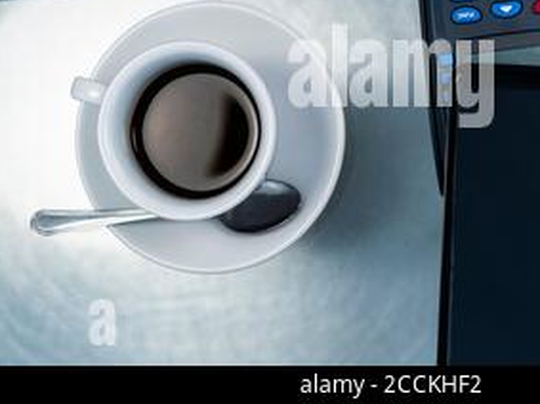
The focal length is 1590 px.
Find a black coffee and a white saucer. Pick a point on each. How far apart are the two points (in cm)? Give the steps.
Black coffee: pixel (195, 130), depth ≈ 81.5 cm
White saucer: pixel (290, 155), depth ≈ 81.5 cm
Gap in the image plane ≈ 5.1 cm
Depth gap = 81.5 − 81.5 = 0.0 cm
Straight-line distance = √(gap in the image plane² + depth gap²) = √(5.1² + 0.0²) = 5.1 cm
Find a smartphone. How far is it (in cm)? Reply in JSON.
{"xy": [523, 214], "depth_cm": 79.4}
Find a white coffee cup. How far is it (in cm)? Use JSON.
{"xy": [126, 103], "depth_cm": 78.2}
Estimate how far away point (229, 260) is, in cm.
80.3
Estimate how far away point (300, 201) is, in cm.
81.1
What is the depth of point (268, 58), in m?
0.811
